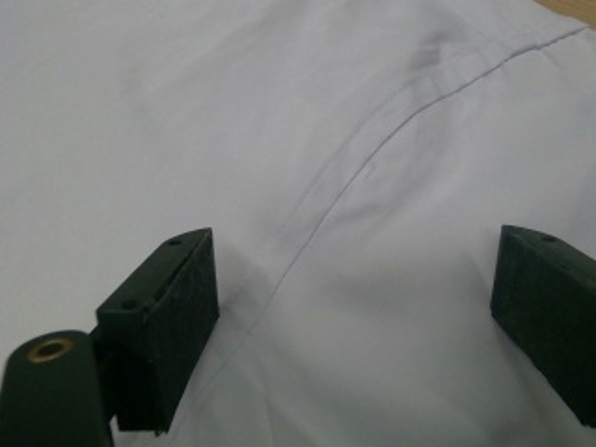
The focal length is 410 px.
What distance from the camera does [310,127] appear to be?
5.16 inches

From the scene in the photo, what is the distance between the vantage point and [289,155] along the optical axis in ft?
0.415

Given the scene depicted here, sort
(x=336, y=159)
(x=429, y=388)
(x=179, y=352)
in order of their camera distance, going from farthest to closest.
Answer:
(x=336, y=159)
(x=429, y=388)
(x=179, y=352)

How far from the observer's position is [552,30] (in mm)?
144

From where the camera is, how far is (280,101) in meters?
0.137

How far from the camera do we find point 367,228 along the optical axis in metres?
0.113

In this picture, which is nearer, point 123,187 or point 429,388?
point 429,388

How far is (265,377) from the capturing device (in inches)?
3.76

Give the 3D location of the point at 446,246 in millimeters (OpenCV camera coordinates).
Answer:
(41, 6, 109)

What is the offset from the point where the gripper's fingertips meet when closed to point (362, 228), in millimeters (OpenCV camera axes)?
(4, -5, 1)

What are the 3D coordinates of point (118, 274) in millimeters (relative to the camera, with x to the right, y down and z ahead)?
(-48, 14, 111)

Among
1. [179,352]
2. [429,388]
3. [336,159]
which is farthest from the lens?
[336,159]

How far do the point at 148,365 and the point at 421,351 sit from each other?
63mm

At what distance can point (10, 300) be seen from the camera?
0.358 feet

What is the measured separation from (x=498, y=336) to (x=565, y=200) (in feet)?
0.160

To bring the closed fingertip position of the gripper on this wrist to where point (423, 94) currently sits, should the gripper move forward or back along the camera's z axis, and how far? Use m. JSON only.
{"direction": "forward", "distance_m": 0.022}

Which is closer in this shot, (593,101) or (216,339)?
(216,339)

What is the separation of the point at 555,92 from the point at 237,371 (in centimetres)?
13.3

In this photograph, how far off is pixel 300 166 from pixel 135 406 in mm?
80

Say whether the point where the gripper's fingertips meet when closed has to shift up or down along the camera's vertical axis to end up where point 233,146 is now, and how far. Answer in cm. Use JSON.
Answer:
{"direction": "up", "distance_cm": 3.1}

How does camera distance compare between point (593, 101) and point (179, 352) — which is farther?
point (593, 101)

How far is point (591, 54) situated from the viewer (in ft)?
0.444

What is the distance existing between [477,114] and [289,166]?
0.211ft

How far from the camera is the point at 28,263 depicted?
0.114 metres

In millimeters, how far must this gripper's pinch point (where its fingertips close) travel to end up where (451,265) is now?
28

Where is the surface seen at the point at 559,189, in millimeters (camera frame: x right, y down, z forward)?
(78, -10, 117)

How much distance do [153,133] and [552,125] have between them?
130 mm
